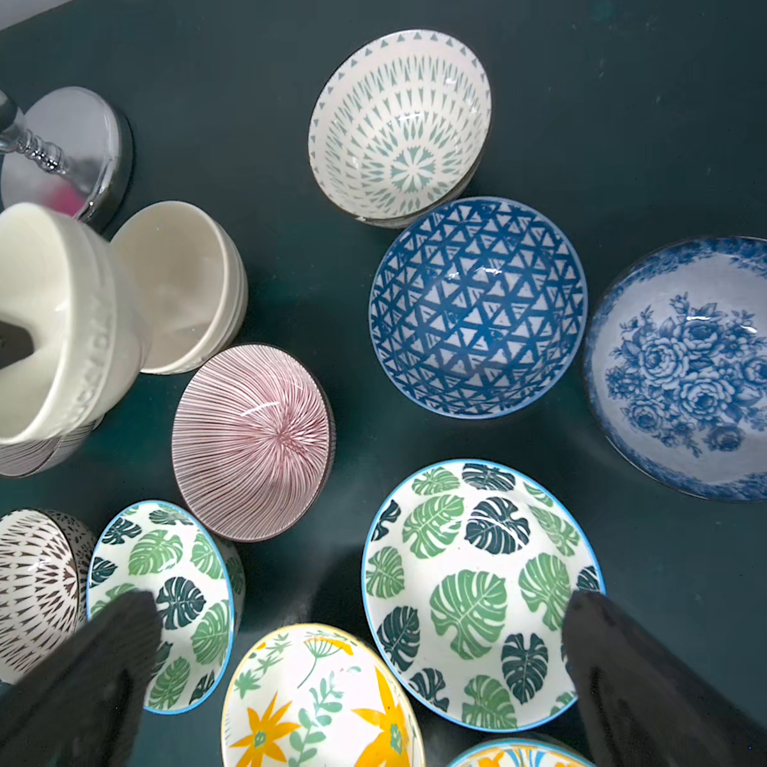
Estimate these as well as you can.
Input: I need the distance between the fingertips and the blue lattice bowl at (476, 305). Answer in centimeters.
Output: About 21.8 cm.
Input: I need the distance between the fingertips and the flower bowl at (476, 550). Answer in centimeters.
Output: About 19.7 cm.
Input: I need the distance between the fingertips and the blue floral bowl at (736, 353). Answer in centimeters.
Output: About 27.2 cm.
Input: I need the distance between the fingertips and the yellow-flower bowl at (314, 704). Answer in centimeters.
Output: About 25.0 cm.
